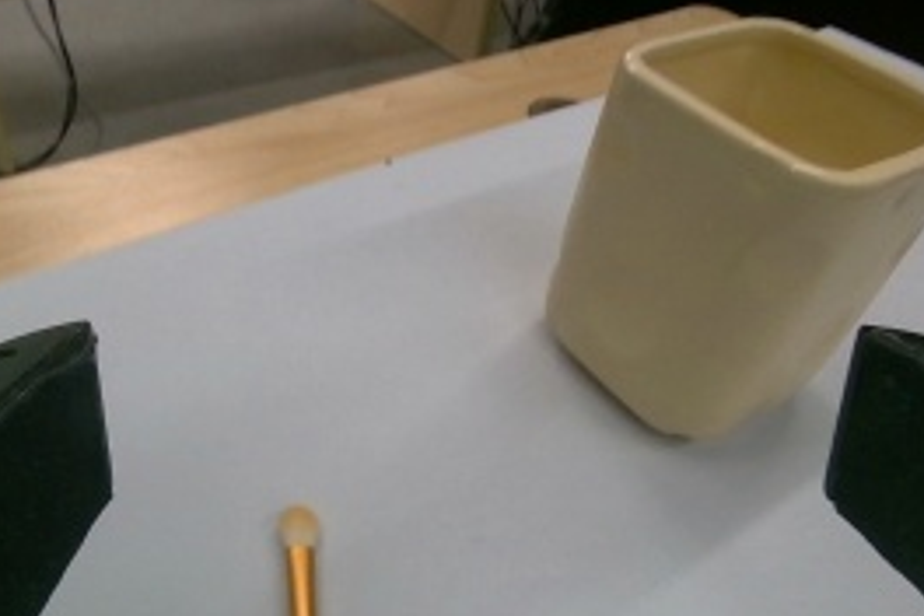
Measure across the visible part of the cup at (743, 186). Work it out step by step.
Physical size ≈ 13.4 cm
Opposite edges: (606, 387), (842, 44)
Apparent size = √((842 − 606)² + (387 − 44)²) = 416 px
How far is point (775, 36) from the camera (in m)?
0.250
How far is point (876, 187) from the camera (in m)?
0.185
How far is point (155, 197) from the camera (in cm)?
37.3
